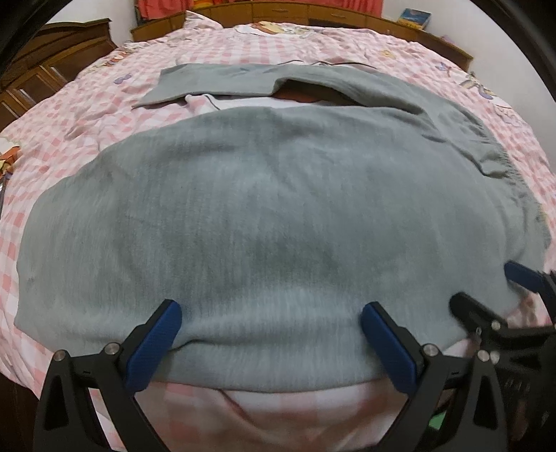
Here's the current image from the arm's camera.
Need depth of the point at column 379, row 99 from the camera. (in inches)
~6.6in.

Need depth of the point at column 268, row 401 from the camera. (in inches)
~2.9in.

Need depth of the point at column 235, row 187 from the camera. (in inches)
~4.4in.

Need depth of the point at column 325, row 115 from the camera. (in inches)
~5.6in.

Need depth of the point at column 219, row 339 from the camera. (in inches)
~3.4in.

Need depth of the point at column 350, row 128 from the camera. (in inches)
~5.6in.

